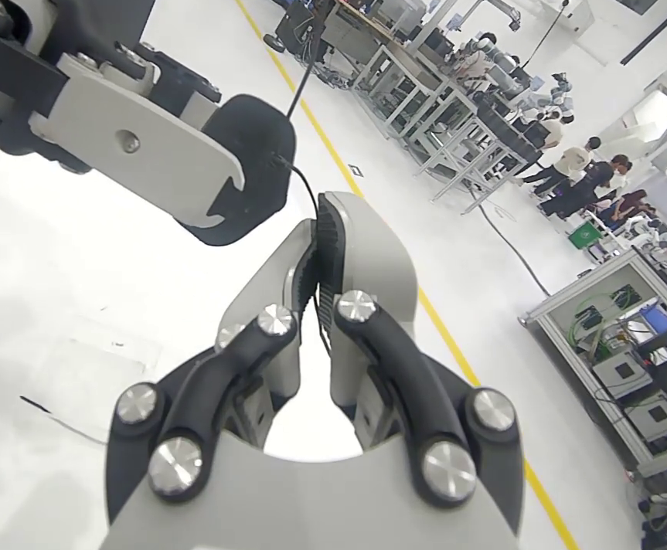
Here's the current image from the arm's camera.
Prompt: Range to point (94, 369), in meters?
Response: 0.359 m

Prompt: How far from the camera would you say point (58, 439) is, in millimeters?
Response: 311 mm

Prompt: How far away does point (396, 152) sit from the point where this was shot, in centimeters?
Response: 402.4 cm

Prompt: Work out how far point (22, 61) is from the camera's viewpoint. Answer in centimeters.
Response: 7.6 cm

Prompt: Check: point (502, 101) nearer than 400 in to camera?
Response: yes

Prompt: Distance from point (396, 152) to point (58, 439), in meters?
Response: 4.123 m

